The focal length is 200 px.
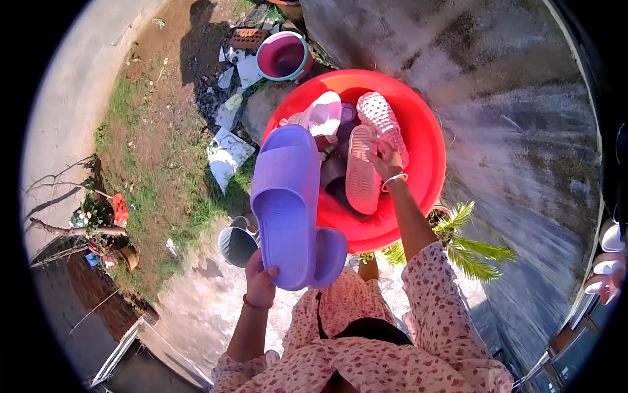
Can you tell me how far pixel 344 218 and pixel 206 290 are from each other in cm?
169.5

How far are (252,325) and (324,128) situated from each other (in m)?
0.57

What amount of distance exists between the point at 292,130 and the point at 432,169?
0.38 metres

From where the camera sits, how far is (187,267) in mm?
1452

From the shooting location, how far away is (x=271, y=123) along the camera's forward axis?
21.57 inches

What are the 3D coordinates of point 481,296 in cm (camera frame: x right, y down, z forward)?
(153.1, 100.0, 139.3)

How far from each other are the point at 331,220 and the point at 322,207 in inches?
2.31

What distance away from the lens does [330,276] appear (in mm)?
303

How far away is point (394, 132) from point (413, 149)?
0.267 feet

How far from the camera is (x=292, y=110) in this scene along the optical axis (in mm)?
561

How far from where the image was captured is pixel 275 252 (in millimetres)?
313

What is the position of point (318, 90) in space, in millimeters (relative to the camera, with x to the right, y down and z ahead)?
(-31, -324, 559)

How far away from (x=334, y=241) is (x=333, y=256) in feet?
0.08

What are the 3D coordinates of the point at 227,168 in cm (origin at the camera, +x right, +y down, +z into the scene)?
(-62.9, -17.4, 114.8)

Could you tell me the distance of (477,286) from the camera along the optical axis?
138.9 cm

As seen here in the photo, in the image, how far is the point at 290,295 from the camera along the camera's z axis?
1450 mm

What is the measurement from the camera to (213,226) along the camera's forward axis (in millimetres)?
1288

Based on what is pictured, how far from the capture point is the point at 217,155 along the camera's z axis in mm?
1141
